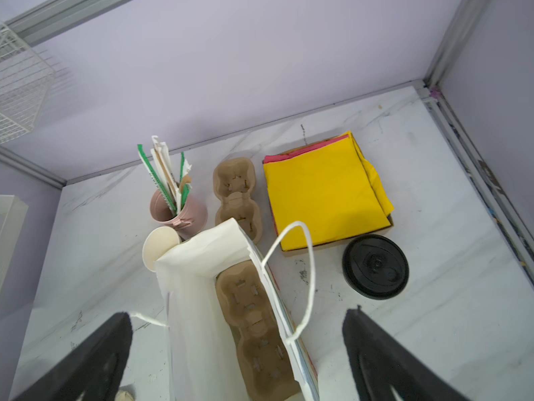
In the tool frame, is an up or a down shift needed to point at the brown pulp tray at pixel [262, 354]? Down
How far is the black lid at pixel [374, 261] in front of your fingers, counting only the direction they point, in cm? 19.2 centimeters
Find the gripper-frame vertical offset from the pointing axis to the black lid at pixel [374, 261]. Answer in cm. 14.9 centimeters down
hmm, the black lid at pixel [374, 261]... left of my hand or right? Right
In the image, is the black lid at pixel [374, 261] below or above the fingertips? Above
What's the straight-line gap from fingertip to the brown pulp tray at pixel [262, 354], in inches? 15.0 inches
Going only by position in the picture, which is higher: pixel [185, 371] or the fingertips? The fingertips
